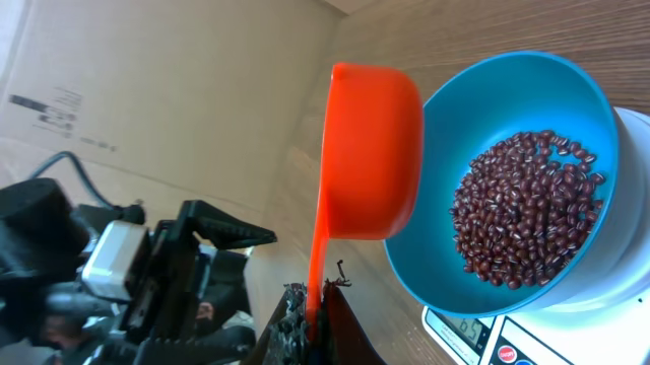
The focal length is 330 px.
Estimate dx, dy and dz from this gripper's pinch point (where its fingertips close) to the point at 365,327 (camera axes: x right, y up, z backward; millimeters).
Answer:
(54, -151, -320)

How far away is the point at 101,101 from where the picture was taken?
77.6cm

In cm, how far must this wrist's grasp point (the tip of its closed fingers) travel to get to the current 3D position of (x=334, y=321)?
2.7

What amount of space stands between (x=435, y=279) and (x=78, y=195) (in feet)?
2.874

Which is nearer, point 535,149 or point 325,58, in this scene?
point 535,149

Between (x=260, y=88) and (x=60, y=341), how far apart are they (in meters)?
0.714

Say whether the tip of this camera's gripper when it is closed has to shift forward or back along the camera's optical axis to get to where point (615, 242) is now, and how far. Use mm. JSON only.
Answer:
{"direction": "forward", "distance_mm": 61}

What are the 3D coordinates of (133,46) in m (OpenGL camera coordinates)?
(-0.435, 0.312, -0.754)

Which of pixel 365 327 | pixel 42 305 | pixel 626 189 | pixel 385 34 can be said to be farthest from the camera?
pixel 385 34

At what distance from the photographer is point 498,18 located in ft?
1.203

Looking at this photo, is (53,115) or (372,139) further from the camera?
(53,115)

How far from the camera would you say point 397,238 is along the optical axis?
0.266 meters

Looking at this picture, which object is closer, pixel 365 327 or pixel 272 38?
pixel 365 327

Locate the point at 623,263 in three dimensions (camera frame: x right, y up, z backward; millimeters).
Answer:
(159, -44, -173)

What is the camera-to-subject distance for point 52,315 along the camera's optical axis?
0.270m

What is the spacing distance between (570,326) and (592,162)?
0.102 metres

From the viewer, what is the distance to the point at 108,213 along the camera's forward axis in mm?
229

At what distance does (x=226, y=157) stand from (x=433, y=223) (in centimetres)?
73.6

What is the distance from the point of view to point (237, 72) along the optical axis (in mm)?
843

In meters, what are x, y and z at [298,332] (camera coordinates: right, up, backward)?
(-0.005, -0.030, -0.065)

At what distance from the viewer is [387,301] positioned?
392 millimetres

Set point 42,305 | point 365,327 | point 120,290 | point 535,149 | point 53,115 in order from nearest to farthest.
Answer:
point 120,290
point 535,149
point 42,305
point 365,327
point 53,115

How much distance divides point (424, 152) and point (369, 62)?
1.362 feet

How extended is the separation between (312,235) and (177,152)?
1.520 ft

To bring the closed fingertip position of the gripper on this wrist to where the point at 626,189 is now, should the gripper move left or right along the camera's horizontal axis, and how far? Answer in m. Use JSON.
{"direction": "right", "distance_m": 0.135}

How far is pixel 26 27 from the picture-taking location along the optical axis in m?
0.694

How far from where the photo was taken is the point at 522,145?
0.244 meters
